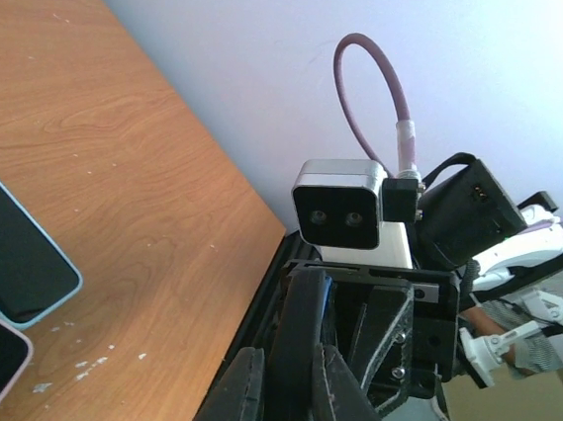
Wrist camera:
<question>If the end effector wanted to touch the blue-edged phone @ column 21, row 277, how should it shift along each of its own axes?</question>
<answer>It's 0.206 m left, 0.087 m down and 0.182 m forward in the gripper's frame.</answer>
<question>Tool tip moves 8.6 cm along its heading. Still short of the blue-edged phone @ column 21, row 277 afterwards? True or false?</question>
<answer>True</answer>
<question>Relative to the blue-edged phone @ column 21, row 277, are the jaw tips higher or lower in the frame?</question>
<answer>In the frame, the jaw tips appear lower than the blue-edged phone @ column 21, row 277.</answer>
